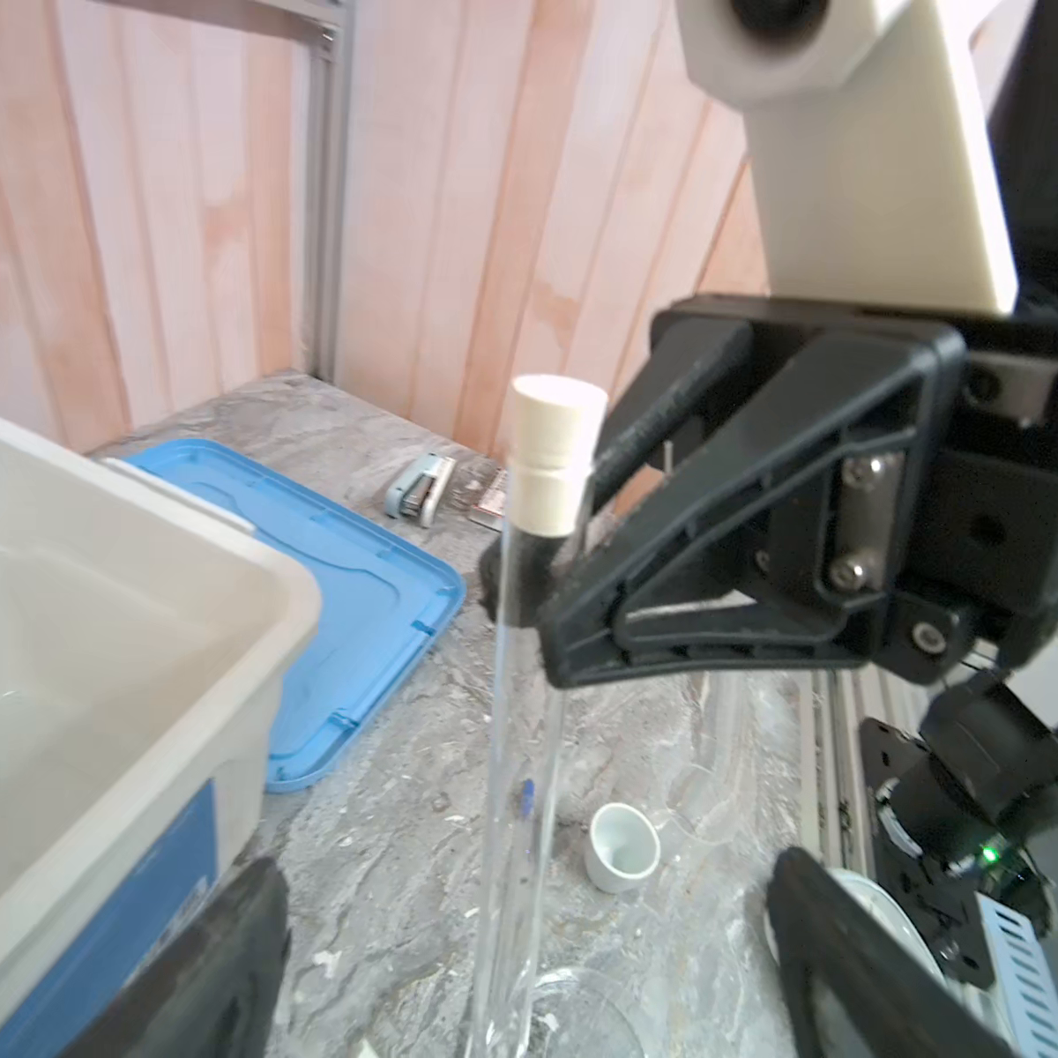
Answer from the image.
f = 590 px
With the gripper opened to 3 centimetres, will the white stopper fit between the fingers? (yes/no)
Yes.

